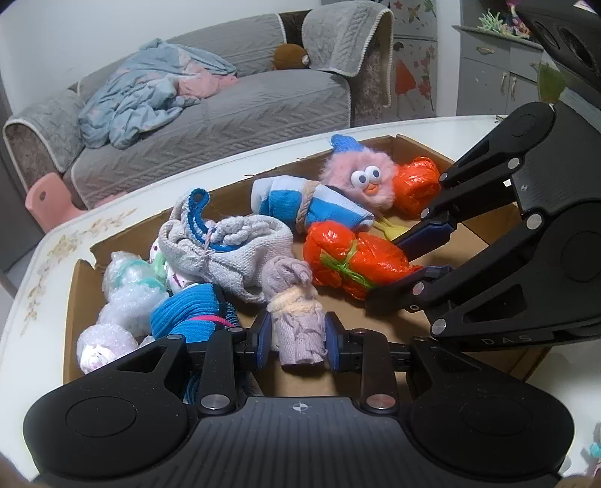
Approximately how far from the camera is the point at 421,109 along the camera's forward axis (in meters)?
1.389

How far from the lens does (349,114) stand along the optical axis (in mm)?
1048

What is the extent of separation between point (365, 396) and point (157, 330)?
119mm

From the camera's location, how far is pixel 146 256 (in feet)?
0.718

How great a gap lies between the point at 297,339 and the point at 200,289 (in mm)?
61

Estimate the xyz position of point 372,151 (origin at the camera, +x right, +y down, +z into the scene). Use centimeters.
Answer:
(6.2, -8.8, 22.5)

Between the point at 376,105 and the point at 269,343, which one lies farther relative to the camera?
the point at 376,105

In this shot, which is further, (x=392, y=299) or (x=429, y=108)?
(x=429, y=108)

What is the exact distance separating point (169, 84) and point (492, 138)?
1173mm

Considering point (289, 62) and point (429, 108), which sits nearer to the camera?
point (289, 62)

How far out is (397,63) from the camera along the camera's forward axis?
45.30 inches

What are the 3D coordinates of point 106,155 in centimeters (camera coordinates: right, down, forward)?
(-72.0, -37.0, 82.8)

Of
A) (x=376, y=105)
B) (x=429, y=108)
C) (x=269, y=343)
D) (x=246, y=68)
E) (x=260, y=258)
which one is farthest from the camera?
(x=429, y=108)

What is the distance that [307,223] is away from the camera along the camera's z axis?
0.690 ft

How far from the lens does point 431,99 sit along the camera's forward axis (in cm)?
136.4

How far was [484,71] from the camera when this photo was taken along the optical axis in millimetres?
953

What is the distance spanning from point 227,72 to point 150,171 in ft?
2.287

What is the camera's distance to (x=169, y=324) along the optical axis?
13.5 cm

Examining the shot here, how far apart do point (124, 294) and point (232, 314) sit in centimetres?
7.5

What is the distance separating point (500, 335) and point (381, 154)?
19.1cm

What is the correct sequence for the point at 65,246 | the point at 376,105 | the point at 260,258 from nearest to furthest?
the point at 260,258 → the point at 65,246 → the point at 376,105

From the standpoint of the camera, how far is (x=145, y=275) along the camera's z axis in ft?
0.576

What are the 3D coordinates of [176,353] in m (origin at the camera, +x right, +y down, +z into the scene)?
(-0.041, 0.033, 0.085)
